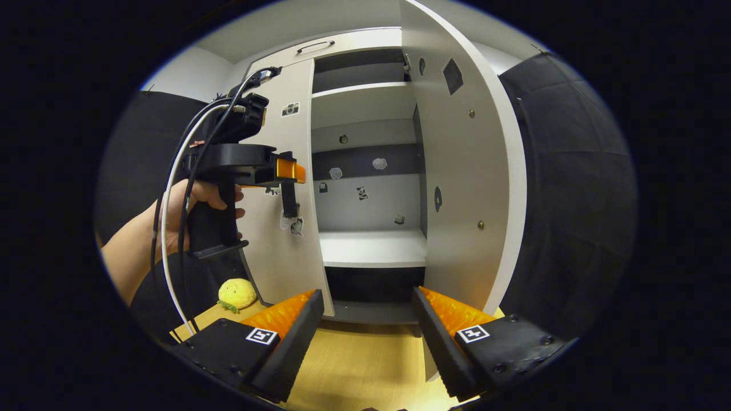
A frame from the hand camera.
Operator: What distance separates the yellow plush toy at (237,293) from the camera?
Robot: About 524 mm.
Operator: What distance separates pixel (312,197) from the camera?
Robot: About 354 mm.
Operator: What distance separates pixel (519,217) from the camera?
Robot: About 82 mm.
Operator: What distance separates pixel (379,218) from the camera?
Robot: About 637 mm.
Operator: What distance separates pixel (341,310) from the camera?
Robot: About 458 mm.
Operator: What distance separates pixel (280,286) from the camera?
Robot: About 408 mm.
